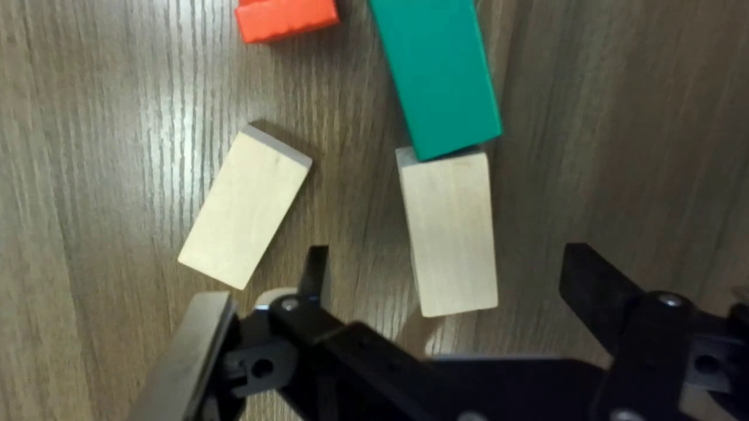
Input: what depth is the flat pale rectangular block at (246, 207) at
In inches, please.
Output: 6.4 in
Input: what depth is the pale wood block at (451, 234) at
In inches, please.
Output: 6.4 in
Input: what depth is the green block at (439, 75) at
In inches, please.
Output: 5.4 in
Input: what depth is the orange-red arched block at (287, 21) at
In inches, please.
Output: 5.0 in
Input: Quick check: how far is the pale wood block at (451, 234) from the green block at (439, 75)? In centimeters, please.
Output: 5.8 cm
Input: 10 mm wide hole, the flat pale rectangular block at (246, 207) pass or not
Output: No
